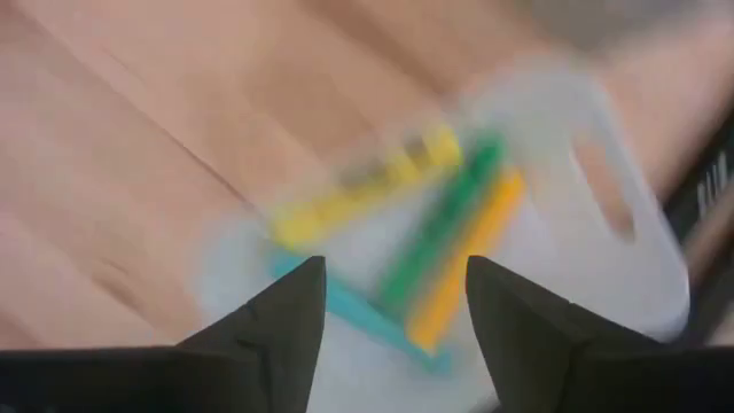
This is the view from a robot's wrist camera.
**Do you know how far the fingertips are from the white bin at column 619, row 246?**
~0.225 m

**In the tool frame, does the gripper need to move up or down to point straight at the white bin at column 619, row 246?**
down

